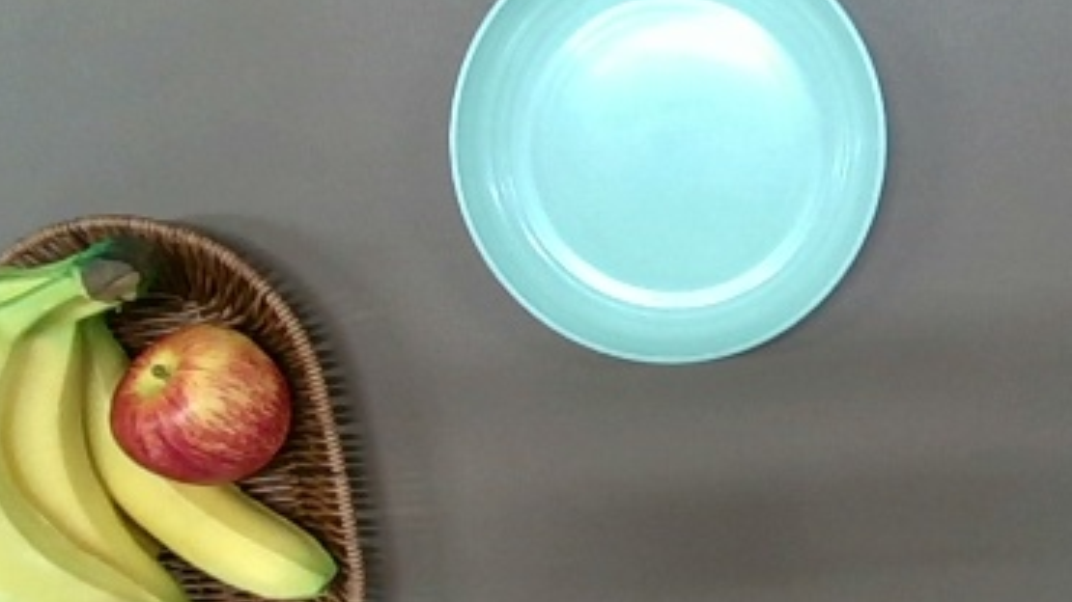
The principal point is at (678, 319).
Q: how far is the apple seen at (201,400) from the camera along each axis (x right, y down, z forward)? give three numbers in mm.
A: -214, 37, 501
